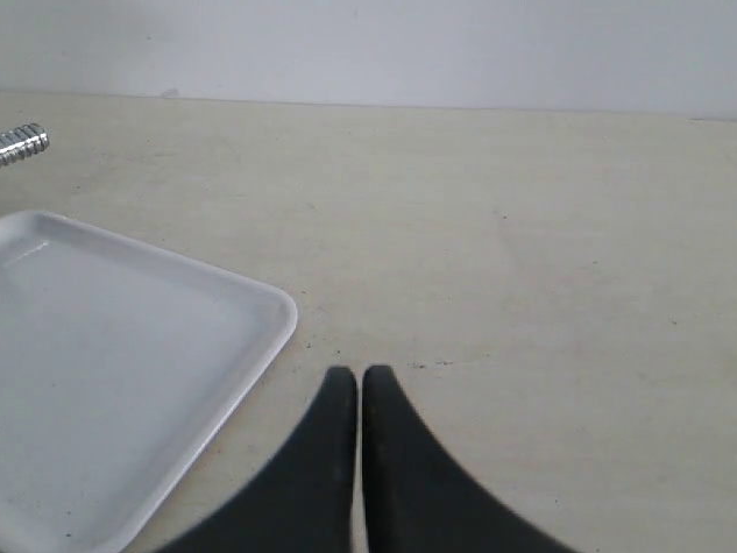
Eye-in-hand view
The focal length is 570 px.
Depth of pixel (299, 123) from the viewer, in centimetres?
61.8

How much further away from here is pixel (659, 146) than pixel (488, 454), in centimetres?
30.3

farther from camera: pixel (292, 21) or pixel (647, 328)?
pixel (292, 21)

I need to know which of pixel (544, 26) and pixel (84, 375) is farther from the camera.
pixel (544, 26)

